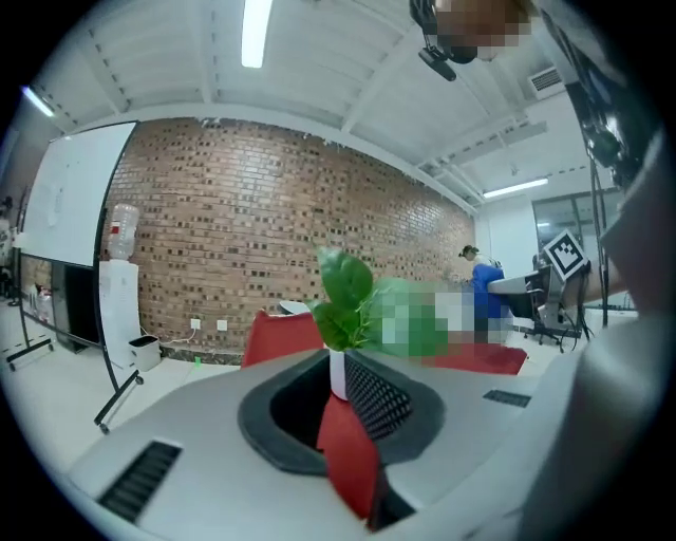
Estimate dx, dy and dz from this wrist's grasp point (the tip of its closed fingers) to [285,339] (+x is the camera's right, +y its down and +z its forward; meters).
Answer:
(-0.145, 0.140, 0.279)

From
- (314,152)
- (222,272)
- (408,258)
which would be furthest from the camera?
(408,258)

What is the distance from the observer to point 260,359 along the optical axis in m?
0.273

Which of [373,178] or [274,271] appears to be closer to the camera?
[274,271]

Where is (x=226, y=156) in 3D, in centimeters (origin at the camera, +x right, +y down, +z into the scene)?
(-115.9, -114.1, 127.6)

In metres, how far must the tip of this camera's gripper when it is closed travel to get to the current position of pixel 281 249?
1.525

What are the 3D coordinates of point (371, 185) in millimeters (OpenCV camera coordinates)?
(445, -1085, 1993)

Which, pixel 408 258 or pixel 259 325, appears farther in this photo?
pixel 408 258

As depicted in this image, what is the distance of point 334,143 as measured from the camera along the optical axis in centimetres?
178.7

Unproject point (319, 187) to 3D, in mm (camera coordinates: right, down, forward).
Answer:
(-208, -887, 1692)

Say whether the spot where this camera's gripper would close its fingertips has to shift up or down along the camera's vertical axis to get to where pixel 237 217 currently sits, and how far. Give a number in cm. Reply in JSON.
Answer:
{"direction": "up", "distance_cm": 52.1}

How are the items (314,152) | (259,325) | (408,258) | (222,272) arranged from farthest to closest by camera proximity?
(408,258) → (314,152) → (222,272) → (259,325)

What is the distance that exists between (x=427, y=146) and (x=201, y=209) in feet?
10.742

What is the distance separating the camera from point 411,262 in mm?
2266

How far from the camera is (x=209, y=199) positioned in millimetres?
1231

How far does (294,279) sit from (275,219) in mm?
628

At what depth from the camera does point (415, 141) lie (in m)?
2.049

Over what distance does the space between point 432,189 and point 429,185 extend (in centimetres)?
13.6

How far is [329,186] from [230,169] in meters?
1.077

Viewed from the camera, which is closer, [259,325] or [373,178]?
[259,325]

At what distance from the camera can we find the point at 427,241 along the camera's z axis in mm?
2449

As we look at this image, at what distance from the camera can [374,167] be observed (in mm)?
2034

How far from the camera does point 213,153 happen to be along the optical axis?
3.990ft

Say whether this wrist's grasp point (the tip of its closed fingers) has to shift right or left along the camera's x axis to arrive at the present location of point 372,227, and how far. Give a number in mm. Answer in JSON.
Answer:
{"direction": "right", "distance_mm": 425}

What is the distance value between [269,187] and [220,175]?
53.2 cm

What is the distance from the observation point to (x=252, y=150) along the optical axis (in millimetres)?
1388

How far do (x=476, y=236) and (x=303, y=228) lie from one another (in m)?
4.369
